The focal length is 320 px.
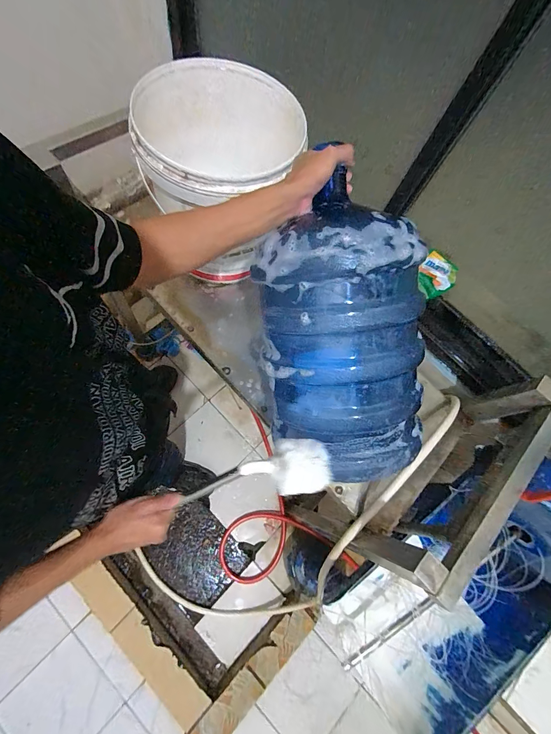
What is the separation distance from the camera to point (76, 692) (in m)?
1.00

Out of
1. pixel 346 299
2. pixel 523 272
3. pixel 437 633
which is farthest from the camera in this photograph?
pixel 437 633

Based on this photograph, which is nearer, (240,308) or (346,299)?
(346,299)

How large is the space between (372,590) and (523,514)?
0.35m

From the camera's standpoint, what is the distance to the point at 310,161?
423mm

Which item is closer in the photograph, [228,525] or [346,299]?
[346,299]

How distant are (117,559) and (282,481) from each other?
1067 millimetres

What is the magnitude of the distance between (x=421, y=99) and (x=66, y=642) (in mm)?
1723

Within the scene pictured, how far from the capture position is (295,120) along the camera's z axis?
1.968 feet

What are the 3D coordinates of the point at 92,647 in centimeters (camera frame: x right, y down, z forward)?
(-61.1, 93.4, 104.1)

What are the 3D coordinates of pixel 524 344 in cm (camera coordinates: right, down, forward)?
(55.0, -5.1, 72.2)

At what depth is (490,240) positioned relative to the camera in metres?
0.62

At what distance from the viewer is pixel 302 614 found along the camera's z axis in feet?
3.70

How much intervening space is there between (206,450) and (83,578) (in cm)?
57.8

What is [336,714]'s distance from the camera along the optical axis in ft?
3.52

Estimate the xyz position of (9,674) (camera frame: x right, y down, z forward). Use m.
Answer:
(-0.854, 0.982, 0.992)

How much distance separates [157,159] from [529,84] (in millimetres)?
509

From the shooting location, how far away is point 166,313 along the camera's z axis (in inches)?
28.62

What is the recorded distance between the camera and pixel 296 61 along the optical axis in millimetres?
638

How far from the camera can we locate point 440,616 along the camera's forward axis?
0.72 metres

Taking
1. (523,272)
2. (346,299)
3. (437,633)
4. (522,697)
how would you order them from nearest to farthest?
1. (346,299)
2. (523,272)
3. (437,633)
4. (522,697)

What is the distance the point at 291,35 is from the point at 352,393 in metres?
0.70

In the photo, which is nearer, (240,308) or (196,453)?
(240,308)
